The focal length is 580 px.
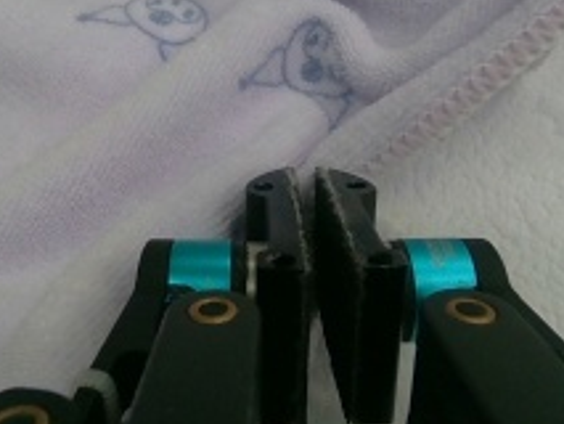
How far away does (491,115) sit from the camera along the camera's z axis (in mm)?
131

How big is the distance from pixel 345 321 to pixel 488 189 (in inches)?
2.26

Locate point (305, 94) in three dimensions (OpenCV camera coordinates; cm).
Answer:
(0.5, -2.3, 11.4)

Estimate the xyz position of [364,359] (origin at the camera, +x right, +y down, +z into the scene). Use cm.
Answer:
(1.1, 2.0, 7.8)

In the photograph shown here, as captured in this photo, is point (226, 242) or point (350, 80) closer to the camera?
point (226, 242)

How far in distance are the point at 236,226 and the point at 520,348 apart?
50 millimetres

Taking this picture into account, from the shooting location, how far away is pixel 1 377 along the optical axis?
85 millimetres

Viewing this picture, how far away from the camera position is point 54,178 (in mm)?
98

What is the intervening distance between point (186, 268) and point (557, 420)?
4.7 cm

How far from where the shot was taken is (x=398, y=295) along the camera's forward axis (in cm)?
7.6

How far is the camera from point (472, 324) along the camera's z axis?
0.068m

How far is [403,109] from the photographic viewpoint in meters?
0.101

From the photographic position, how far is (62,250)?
3.84 inches

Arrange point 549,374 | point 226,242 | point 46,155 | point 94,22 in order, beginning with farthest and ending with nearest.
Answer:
point 94,22
point 46,155
point 226,242
point 549,374

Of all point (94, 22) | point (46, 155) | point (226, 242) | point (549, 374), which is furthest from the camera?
point (94, 22)

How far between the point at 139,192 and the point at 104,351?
0.131ft

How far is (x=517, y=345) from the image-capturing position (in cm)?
6.5

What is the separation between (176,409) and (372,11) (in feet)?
0.316

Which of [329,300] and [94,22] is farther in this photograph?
[94,22]

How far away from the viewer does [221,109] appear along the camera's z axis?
11.1 cm

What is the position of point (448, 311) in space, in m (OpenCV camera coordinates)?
(0.020, 0.012, 0.070)

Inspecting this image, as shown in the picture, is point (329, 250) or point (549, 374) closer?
point (549, 374)
